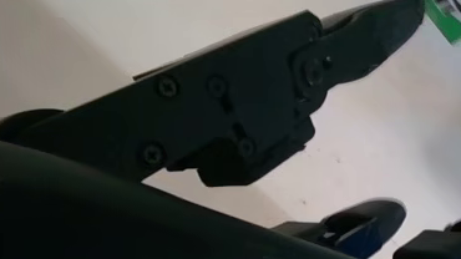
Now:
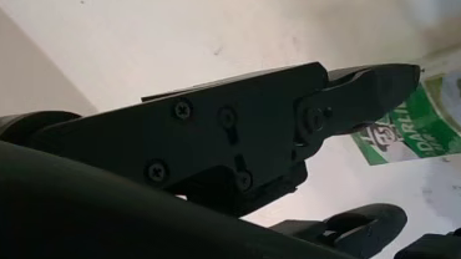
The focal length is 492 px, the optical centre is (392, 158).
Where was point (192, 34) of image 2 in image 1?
out of view
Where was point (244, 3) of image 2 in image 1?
out of view
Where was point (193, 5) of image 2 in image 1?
out of view
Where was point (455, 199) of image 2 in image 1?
out of view
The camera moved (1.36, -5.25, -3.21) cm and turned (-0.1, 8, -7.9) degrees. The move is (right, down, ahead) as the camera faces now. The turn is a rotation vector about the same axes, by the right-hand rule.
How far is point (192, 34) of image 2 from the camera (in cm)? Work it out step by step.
Match in image 1: out of view, so can't triangulate
Depth ≈ 32.8 cm
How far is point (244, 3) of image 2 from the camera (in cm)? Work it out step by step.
Match in image 1: out of view, so can't triangulate
Depth ≈ 27.2 cm
